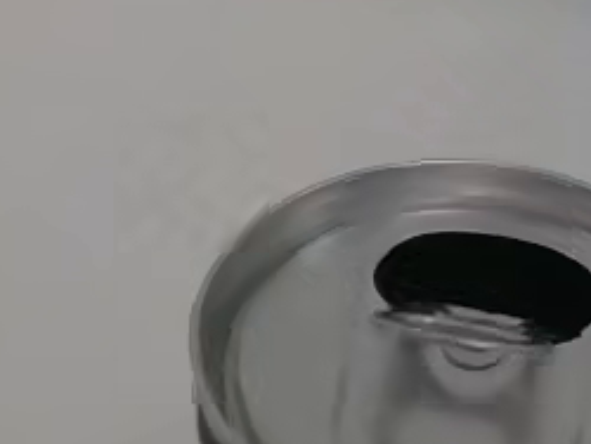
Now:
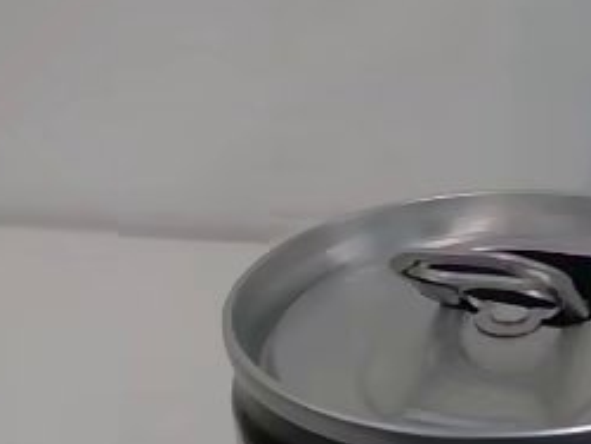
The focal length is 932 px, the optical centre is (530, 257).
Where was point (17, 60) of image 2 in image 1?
out of view
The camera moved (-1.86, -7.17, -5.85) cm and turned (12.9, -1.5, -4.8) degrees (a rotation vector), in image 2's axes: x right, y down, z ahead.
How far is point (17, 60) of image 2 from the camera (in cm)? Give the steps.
Same point in image 1: out of view, so can't triangulate
Depth ≈ 48.1 cm
